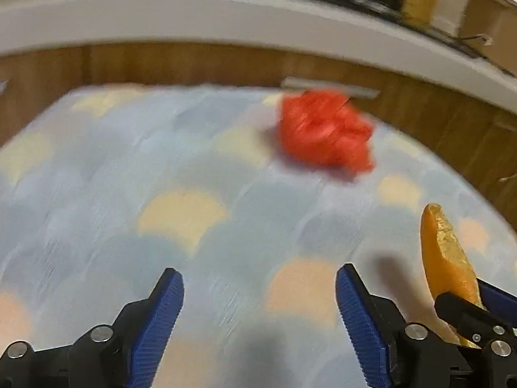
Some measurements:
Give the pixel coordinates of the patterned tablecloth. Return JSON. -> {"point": [110, 189]}
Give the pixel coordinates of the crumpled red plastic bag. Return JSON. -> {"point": [326, 133]}
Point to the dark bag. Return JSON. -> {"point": null}
